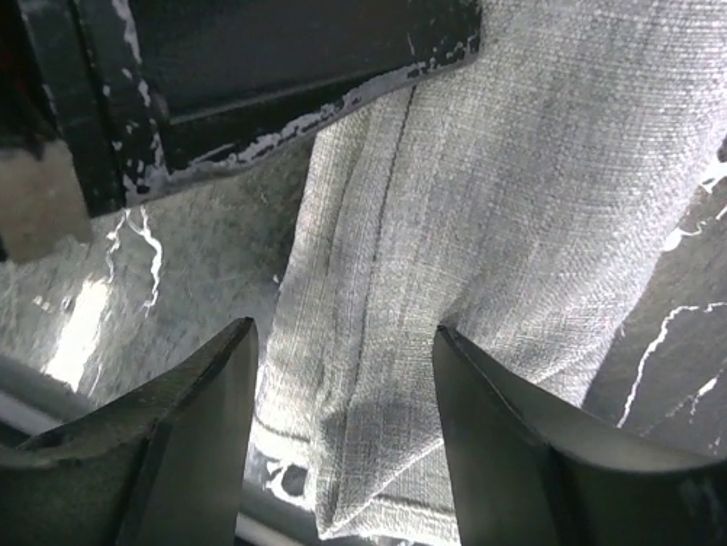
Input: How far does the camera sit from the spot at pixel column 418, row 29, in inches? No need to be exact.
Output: It's roughly 4 in from the lens.
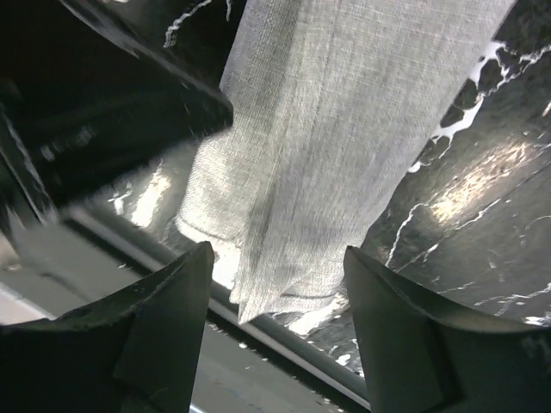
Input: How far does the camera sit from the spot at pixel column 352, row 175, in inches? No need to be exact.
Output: It's roughly 5 in from the lens.
